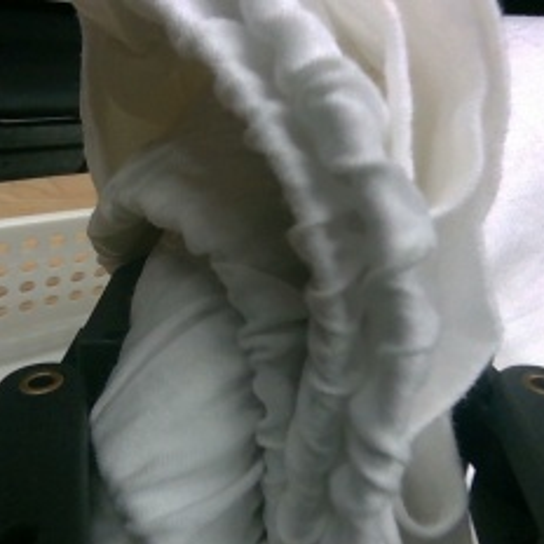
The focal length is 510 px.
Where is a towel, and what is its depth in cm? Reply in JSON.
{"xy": [296, 118], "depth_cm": 5.7}
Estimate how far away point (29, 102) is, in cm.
83.5
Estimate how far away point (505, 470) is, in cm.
6.2
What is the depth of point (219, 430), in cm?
6.9
